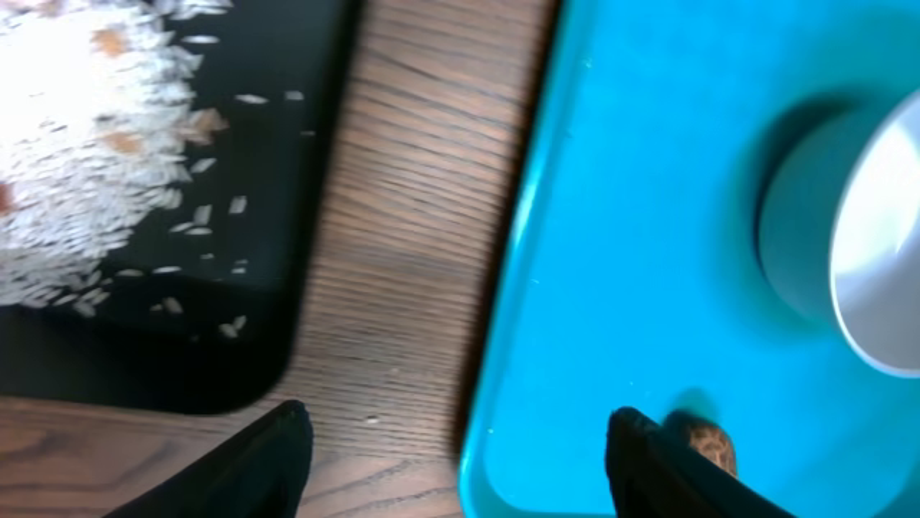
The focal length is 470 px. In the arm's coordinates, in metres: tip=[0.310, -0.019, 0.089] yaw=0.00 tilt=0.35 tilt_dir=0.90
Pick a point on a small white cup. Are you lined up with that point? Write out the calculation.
Small white cup: pixel (828, 246)
Where the gripper would land: (406, 300)
Error right in the picture ≈ 0.152 m
Error up in the picture ≈ 0.027 m
Picture right, in the arm's axes = (cos(yaw), sin(yaw)) = (cos(0.00), sin(0.00)) = (1.000, 0.000)
Picture up, in the arm's axes = (-sin(yaw), cos(yaw)) = (0.000, 1.000)
Move = error right * picture right + error up * picture up = 0.152 * (1.000, 0.000) + 0.027 * (0.000, 1.000) = (0.152, 0.027) m
Goal = tip + move = (0.310, -0.019) + (0.152, 0.027) = (0.462, 0.008) m
Distance to move = sqrt(0.152^2 + 0.027^2) = 0.154 m
Lined up (within 0.02 m)? 0.154 >= 0.02, so no
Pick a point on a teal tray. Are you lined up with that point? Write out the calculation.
Teal tray: pixel (643, 323)
Where the gripper would land: (406, 300)
Error right in the picture ≈ 0.108 m
Error up in the picture ≈ -0.015 m
Picture right, in the arm's axes = (cos(yaw), sin(yaw)) = (cos(0.00), sin(0.00)) = (1.000, 0.000)
Picture up, in the arm's axes = (-sin(yaw), cos(yaw)) = (0.000, 1.000)
Move = error right * picture right + error up * picture up = 0.108 * (1.000, 0.000) + (-0.015) * (0.000, 1.000) = (0.108, -0.015) m
Goal = tip + move = (0.310, -0.019) + (0.108, -0.015) = (0.418, -0.034) m
Distance to move = sqrt(0.108^2 + (-0.015)^2) = 0.109 m
Lined up (within 0.02 m)? 0.109 >= 0.02, so no
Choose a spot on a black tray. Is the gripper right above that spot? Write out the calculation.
Black tray: pixel (135, 359)
Where the gripper would land: (406, 300)
Error right in the picture ≈ -0.097 m
Error up in the picture ≈ -0.015 m
Picture right, in the arm's axes = (cos(yaw), sin(yaw)) = (cos(0.00), sin(0.00)) = (1.000, 0.000)
Picture up, in the arm's axes = (-sin(yaw), cos(yaw)) = (0.000, 1.000)
Move = error right * picture right + error up * picture up = -0.097 * (1.000, 0.000) + (-0.015) * (0.000, 1.000) = (-0.097, -0.015) m
Goal = tip + move = (0.310, -0.019) + (-0.097, -0.015) = (0.213, -0.034) m
Distance to move = sqrt((-0.097)^2 + (-0.015)^2) = 0.098 m
Lined up (within 0.02 m)? 0.098 >= 0.02, so no
